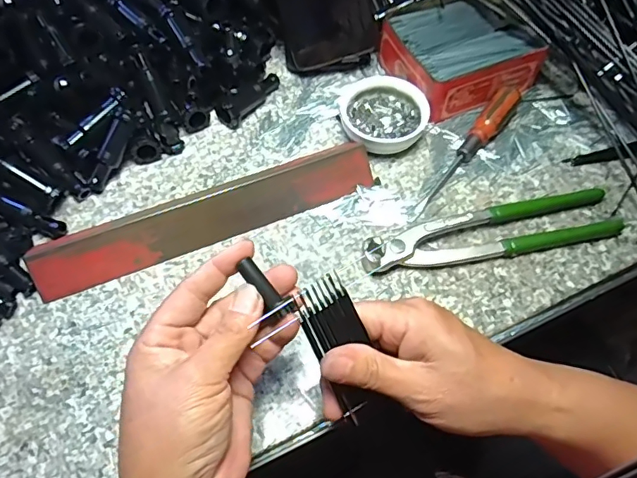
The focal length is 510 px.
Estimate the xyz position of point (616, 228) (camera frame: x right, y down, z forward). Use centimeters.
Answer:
(22.9, -0.8, 39.6)

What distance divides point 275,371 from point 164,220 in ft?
0.45

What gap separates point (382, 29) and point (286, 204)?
193 millimetres

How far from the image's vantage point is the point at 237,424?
0.27 metres

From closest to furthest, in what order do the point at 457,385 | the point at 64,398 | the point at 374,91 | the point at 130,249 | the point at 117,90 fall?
the point at 457,385 → the point at 64,398 → the point at 130,249 → the point at 117,90 → the point at 374,91

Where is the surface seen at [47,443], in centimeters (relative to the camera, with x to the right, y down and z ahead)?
(-16.8, 12.6, 31.5)

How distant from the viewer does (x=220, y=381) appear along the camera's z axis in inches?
9.51

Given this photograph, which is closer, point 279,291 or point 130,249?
point 279,291

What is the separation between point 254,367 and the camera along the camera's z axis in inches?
11.31

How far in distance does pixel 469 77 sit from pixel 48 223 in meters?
0.35

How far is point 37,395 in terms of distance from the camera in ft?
1.08

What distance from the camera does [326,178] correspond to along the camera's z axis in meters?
0.41

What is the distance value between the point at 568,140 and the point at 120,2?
1.335ft

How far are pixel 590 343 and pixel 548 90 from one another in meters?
0.27

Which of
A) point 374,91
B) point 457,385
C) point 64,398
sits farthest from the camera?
point 374,91

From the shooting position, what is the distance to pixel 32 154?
1.327 ft

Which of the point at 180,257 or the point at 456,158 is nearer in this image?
the point at 180,257

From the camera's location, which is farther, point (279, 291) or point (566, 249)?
point (566, 249)

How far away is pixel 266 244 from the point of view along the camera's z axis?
39.0 centimetres

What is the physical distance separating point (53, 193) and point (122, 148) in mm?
62

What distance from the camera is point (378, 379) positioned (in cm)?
27.1

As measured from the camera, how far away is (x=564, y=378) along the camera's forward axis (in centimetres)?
28.0

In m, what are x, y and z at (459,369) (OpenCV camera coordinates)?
(0.072, 0.067, 0.263)
